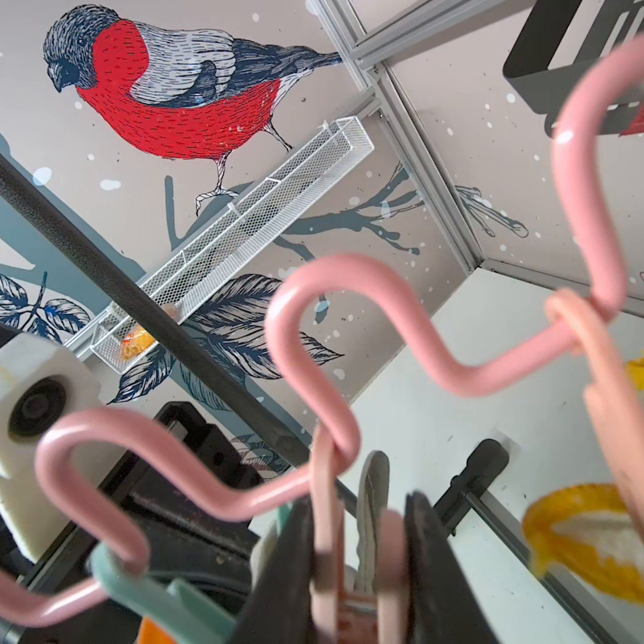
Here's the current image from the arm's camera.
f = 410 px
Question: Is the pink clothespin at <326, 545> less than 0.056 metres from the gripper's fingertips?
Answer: Yes.

